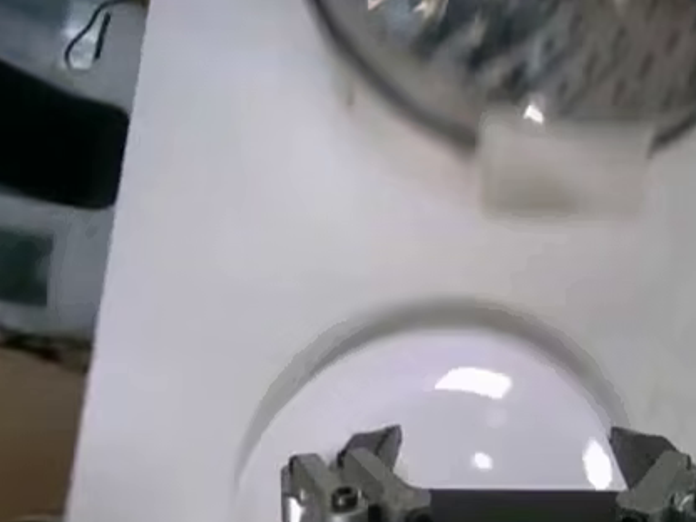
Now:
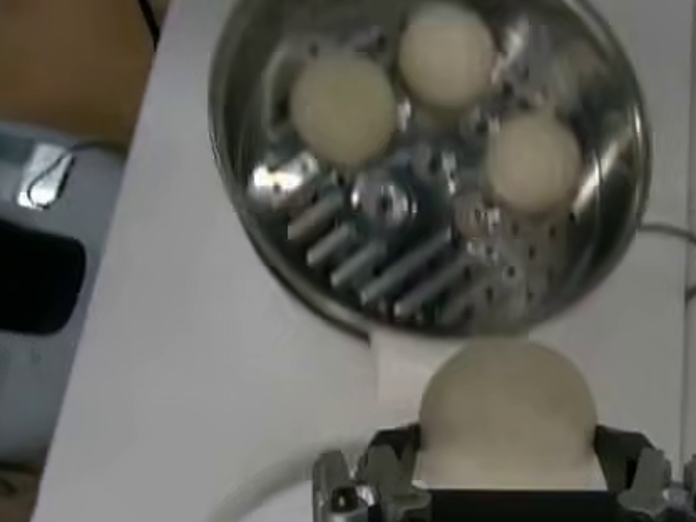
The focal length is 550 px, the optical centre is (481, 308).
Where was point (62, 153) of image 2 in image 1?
[96, 10]
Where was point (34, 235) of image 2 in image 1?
[77, 102]
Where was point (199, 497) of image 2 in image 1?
[268, 358]
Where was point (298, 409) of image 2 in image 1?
[373, 262]
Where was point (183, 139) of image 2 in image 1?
out of view
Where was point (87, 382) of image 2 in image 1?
[137, 226]
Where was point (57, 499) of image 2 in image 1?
[117, 353]
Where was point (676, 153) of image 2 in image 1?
out of view
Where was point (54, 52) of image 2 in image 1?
out of view
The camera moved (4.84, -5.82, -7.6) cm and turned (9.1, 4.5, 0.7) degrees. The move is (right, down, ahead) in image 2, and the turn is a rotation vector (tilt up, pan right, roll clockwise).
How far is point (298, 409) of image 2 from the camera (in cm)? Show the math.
Match in image 1: (373, 262)
Lens distortion: small
Corrected for the turn = (373, 262) rotated by (-9.1, -4.5, -0.7) degrees = (327, 351)
Shift in y = 351 - 409 = -58 px
Pixels from centre = 351 - 308 = 43 px
Depth = (focal length * move down - pixels from centre * move ahead) / shift = (550 * (-5.82) - 43 * (-7.6)) / (-58) = (-3201 - (-326.8)) / (-58) = -2874.2 / (-58) = 49.6 cm
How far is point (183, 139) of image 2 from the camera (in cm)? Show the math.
Match in image 1: out of view, so can't triangulate
Estimated depth ~ 52.2 cm
